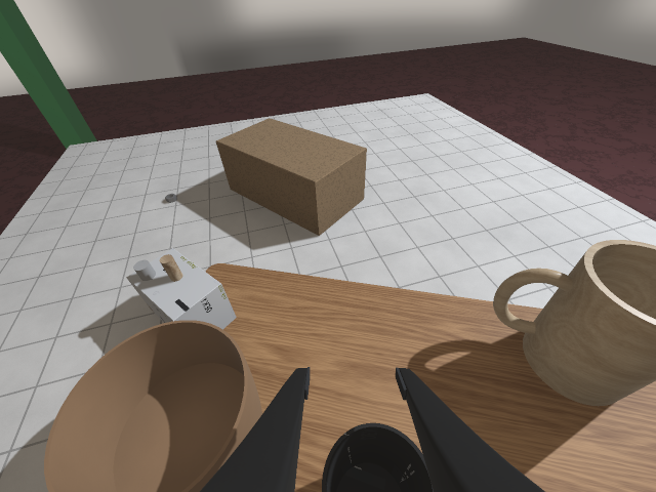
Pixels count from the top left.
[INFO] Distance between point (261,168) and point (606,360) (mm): 346
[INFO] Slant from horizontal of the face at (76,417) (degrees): 89
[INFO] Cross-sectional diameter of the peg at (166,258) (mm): 10
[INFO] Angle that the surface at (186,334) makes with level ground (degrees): 89
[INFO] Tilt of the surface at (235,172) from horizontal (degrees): 90
